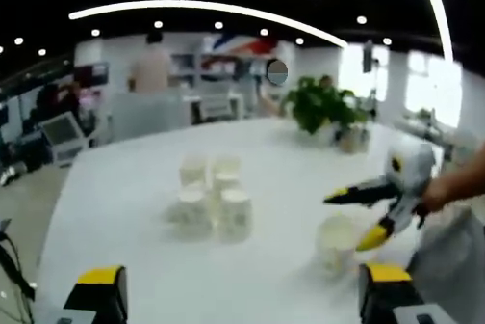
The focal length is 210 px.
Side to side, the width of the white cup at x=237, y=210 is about 0.06 m.
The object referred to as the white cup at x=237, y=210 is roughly 0.10 m long.
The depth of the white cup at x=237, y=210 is 0.34 m.
